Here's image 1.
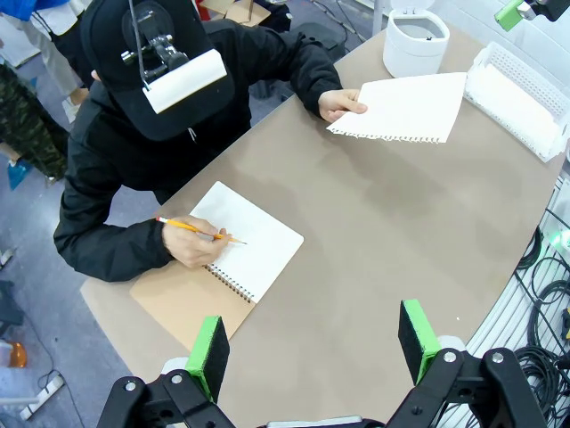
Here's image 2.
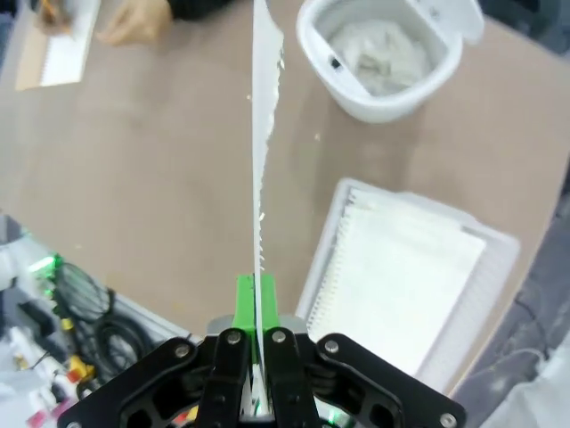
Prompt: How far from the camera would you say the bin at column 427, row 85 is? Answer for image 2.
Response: 23.5 centimeters.

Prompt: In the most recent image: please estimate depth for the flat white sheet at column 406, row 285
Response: 39.8 centimeters.

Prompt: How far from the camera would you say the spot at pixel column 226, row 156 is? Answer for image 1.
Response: 64.5 centimeters.

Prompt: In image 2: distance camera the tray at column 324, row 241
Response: 41.7 centimeters.

